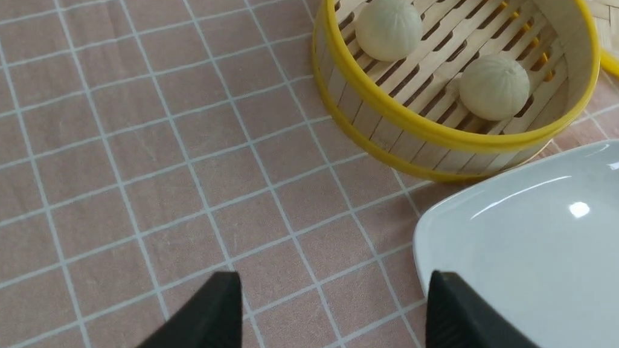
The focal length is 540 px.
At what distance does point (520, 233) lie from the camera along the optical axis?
40.4 cm

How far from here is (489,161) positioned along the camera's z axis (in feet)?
1.288

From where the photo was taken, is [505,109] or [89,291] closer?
[89,291]

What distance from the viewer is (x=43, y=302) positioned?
1.074 ft

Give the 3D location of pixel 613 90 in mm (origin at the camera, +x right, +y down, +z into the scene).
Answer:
(277, -76, 495)

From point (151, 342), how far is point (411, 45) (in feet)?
1.194

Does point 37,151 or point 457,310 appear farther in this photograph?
point 37,151

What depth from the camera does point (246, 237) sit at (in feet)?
1.207

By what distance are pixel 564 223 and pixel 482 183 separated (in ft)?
0.253

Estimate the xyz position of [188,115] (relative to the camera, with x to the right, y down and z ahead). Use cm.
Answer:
(-8.8, -4.3, 39.9)

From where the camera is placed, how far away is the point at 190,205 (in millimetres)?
370

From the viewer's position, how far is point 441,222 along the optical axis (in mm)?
383

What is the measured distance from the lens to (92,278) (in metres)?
0.338

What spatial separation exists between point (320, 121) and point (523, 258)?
18.0 cm

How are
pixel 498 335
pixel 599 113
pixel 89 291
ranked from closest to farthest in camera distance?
pixel 498 335
pixel 89 291
pixel 599 113

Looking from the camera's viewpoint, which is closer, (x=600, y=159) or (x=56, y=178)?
(x=56, y=178)

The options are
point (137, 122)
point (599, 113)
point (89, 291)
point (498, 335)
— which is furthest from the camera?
point (599, 113)

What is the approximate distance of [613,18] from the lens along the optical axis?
52.3 centimetres

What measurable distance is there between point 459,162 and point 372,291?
4.37 inches

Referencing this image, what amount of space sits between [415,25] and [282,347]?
24.8 cm

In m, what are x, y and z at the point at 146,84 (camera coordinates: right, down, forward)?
(-0.120, -0.066, 0.403)

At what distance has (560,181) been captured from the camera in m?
0.430

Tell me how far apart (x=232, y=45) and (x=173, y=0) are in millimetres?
62
